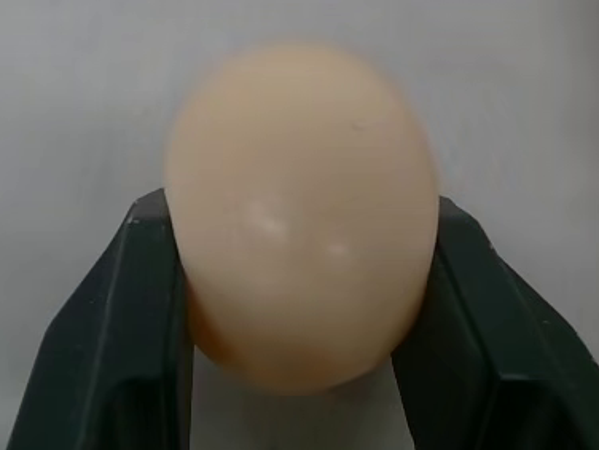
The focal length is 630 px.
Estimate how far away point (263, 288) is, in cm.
6.9
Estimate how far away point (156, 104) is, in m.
0.113
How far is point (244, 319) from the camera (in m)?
0.070
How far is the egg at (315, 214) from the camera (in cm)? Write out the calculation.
Actual span ≈ 3.2 cm
Edge pixels: (176, 239), (437, 193)
Apparent span = √((437 - 176)² + (239 - 193)²) = 265 px
Depth = focal length · actual span / apparent span = 630 · 3.2 / 265 = 7.6 cm
